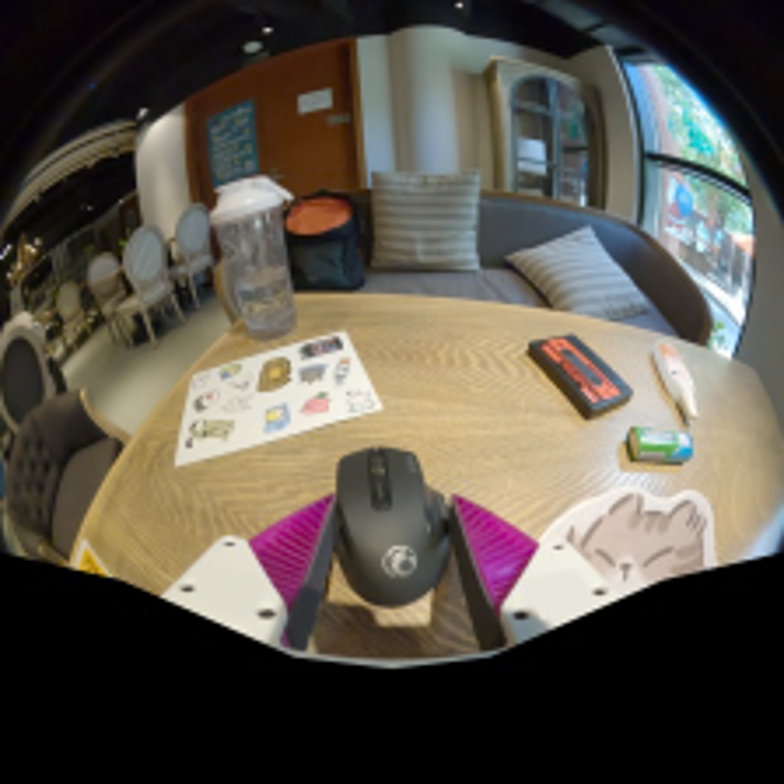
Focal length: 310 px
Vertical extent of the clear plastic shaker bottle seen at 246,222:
21.1 cm
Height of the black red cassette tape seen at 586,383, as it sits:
1.6 cm
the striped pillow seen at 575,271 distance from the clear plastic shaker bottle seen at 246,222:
106.2 cm
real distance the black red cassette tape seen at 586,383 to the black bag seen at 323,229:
104.1 cm
